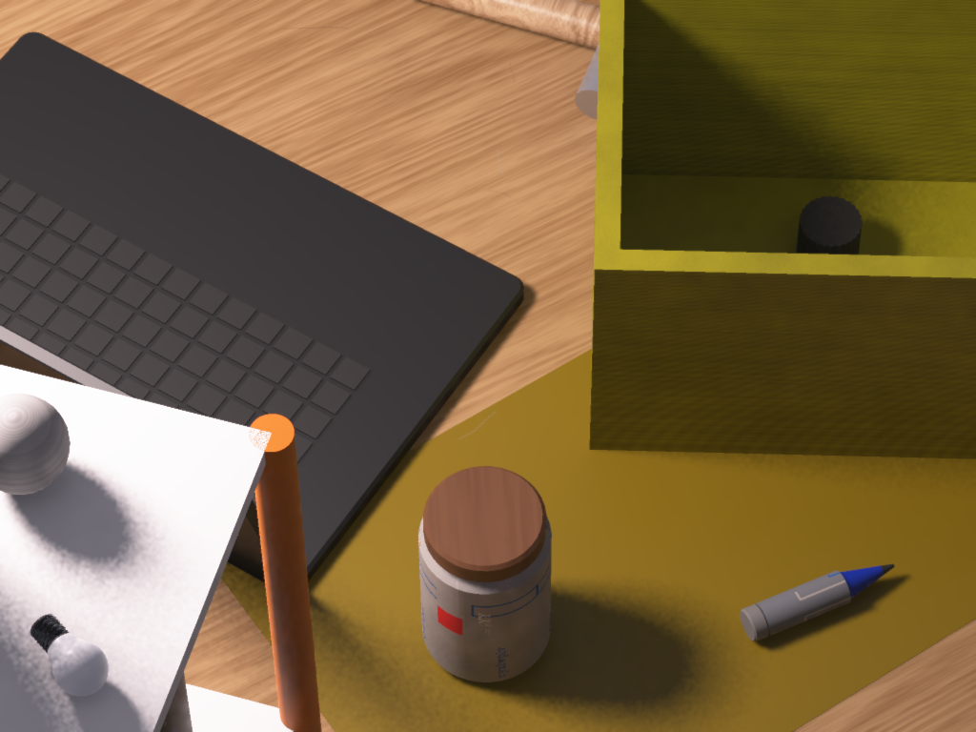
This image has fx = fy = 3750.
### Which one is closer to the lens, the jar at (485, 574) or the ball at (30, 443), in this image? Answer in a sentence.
The ball is the nearer one.

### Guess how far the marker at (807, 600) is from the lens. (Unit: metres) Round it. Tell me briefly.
Roughly 2.0 metres from the viewpoint.

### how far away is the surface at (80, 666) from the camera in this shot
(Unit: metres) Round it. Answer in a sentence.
I'd say 1.4 metres.

